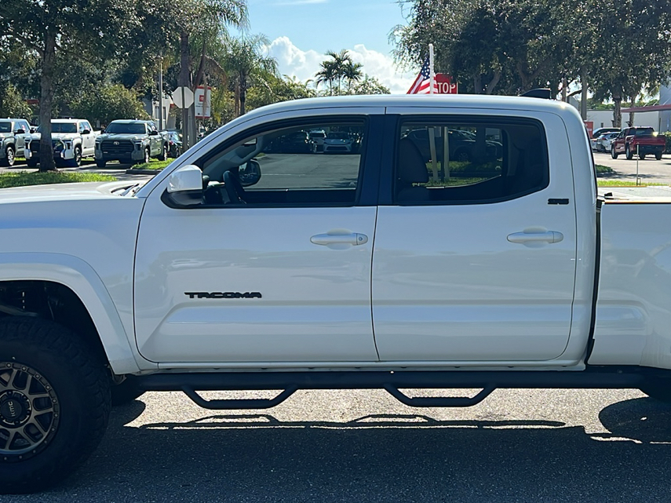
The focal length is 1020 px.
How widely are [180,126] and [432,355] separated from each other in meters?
72.6

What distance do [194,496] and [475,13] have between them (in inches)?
1321

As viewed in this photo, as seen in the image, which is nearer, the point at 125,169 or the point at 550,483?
the point at 550,483

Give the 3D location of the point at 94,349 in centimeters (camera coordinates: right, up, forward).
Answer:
(-125, -52, 550)

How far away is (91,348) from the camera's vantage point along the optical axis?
5473 millimetres

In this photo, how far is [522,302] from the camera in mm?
5045

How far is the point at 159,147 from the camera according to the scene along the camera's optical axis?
41438mm

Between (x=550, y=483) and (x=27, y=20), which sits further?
(x=27, y=20)

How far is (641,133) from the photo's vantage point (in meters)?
50.7

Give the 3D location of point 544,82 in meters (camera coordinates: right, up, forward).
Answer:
(8.05, 6.55, 39.16)

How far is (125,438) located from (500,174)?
276cm

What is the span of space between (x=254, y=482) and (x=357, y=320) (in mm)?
1038

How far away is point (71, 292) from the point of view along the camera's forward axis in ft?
17.7

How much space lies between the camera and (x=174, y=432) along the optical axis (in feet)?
20.7

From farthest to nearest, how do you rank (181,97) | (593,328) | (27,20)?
(181,97) > (27,20) > (593,328)

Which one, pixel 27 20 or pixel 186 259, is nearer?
pixel 186 259

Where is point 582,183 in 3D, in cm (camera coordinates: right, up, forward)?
(124, 35, 508)

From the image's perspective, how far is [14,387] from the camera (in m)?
5.24

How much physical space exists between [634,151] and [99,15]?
32.5m

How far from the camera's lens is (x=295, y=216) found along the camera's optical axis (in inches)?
202

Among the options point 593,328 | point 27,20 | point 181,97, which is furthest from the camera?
point 181,97

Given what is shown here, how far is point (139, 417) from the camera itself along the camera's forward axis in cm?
668

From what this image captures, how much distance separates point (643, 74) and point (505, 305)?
20.9 metres
